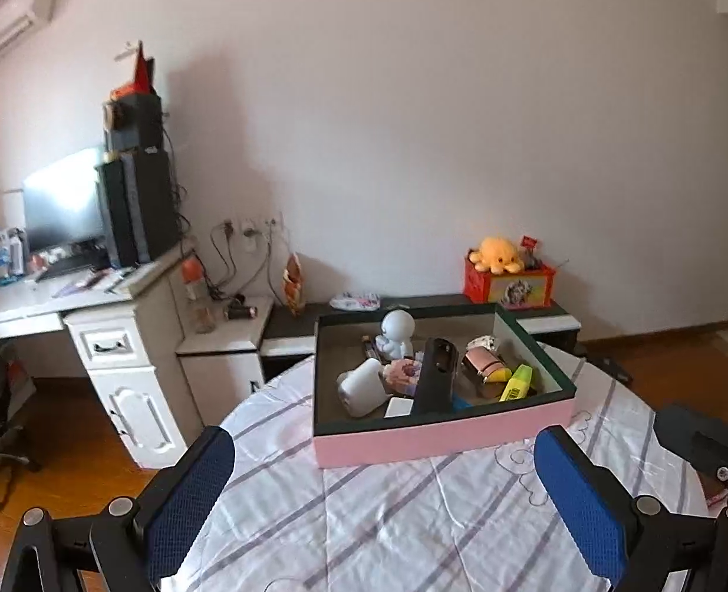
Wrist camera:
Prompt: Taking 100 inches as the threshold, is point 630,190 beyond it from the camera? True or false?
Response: False

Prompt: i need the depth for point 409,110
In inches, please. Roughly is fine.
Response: Roughly 49 inches from the viewpoint.

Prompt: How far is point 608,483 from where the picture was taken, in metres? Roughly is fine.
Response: About 0.07 metres from the camera.

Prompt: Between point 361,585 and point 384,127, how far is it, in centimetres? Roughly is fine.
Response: 135 centimetres

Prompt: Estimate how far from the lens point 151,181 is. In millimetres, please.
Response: Around 1033 millimetres.

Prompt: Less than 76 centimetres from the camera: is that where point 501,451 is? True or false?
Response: True

